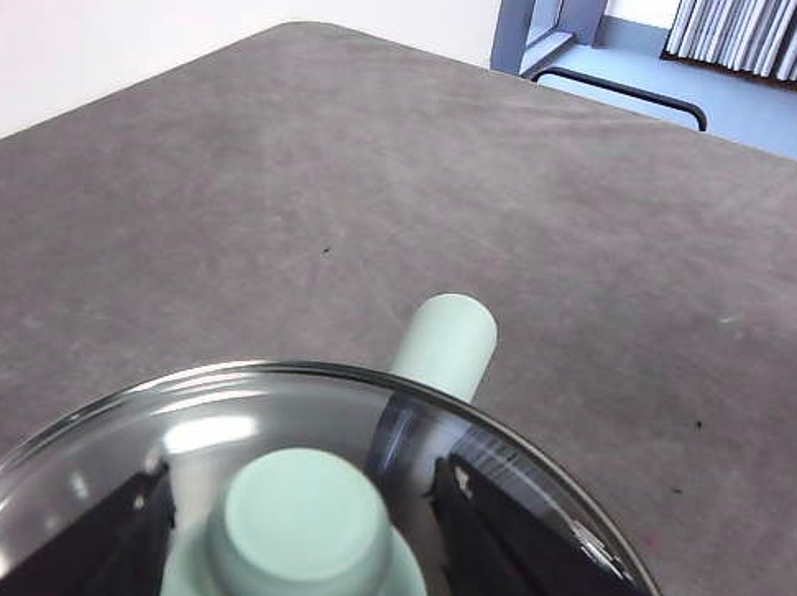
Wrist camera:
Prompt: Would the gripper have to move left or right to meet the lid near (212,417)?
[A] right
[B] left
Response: [B] left

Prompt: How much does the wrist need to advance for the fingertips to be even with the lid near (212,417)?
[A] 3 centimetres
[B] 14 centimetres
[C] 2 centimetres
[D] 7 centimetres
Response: [D] 7 centimetres

